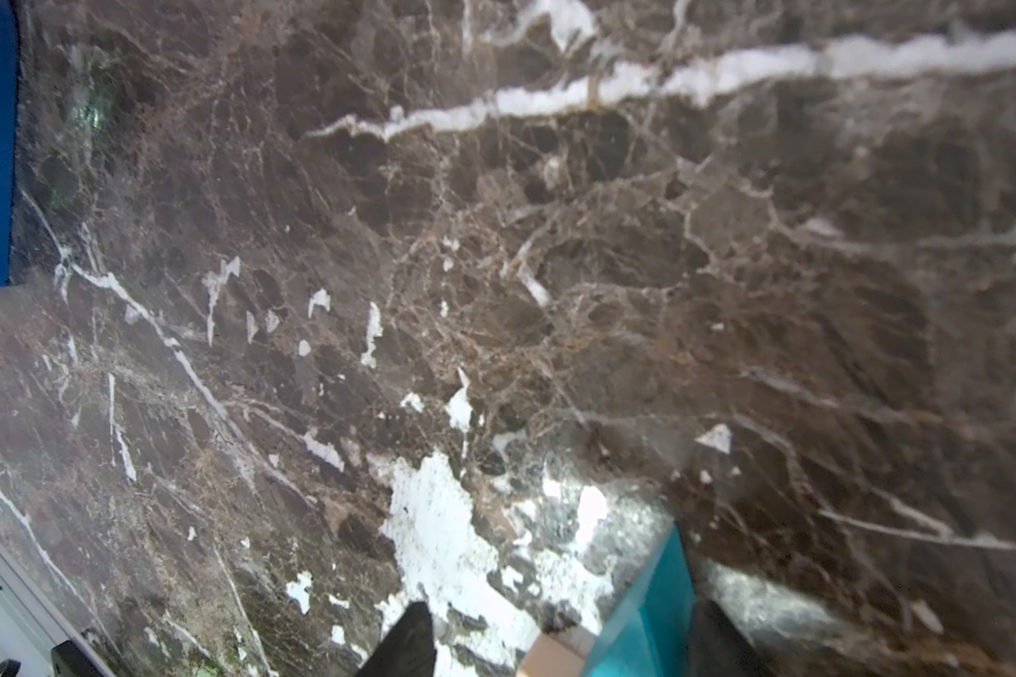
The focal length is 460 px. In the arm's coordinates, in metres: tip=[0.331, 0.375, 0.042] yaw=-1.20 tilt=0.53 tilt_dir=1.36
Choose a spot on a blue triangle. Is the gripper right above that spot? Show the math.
Blue triangle: at (637, 666)
Where the gripper would land: (612, 553)
Offset right in the picture ~ 0.016 m
Offset up in the picture ~ -0.002 m
Picture right, in the arm's axes = (cos(yaw), sin(yaw)) = (cos(-1.20), sin(-1.20)) = (0.362, -0.932)
Picture up, in the arm's axes = (-sin(yaw), cos(yaw)) = (0.932, 0.362)
Move = offset right * picture right + offset up * picture up = 0.016 * (0.362, -0.932) + (-0.002) * (0.932, 0.362) = (0.004, -0.016) m
New position = tip + move = (0.331, 0.375) + (0.004, -0.016) = (0.335, 0.359) m
Length of the move = sqrt(0.004**2 + (-0.016)**2) = 0.016 m
Lined up (within 0.02 m)? 0.016 < 0.02, so yes
